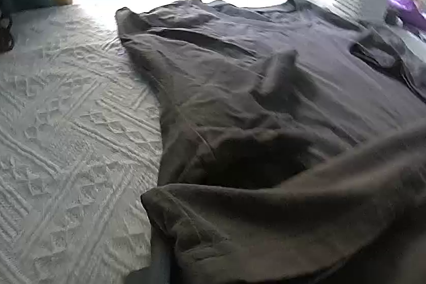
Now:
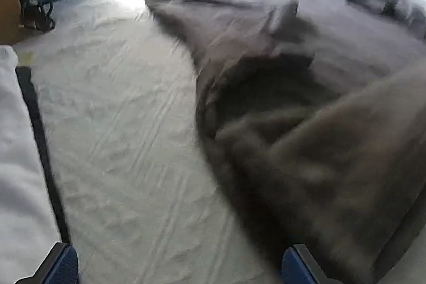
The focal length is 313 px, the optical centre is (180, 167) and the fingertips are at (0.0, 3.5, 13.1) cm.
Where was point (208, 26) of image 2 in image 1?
[187, 74]
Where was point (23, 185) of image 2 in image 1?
out of view
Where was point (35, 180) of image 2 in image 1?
out of view
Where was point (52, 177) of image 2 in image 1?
out of view
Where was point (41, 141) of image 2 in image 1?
out of view
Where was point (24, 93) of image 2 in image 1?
out of view
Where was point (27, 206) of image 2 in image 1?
out of view
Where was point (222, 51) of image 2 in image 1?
[199, 119]
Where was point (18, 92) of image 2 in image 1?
out of view
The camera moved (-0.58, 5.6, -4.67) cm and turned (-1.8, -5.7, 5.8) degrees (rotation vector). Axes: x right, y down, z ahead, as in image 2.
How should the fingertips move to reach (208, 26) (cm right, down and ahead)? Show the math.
Same point in image 1: (187, 74)
Lens distortion: too large to triangulate
Depth ≈ 29.1 cm
Right of the camera ≈ 2.8 cm
Down from the camera ≈ -14.1 cm
From the fingertips = (right, down, depth) − fingertips = (2.8, -14.1, 29.1) − (0.0, 3.5, 13.1) = (2.8, -17.6, 16.0) cm
Between the fingers? no
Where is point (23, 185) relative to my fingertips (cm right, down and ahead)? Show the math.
Same point in image 1: out of view, so can't triangulate
Depth ≈ 14.7 cm
Right of the camera ≈ -8.1 cm
Down from the camera ≈ 0.9 cm
From the fingertips = (right, down, depth) − fingertips = (-8.1, 0.9, 14.7) − (0.0, 3.5, 13.1) = (-8.1, -2.6, 1.6) cm
Between the fingers? no
